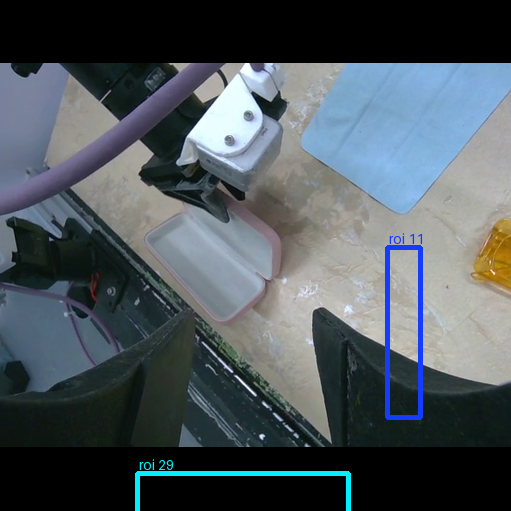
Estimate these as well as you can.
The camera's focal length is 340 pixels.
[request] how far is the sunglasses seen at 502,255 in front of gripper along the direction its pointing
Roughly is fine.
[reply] Estimated 0.08 meters.
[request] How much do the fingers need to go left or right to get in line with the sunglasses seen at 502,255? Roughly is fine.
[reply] 0.19 meters right, approximately.
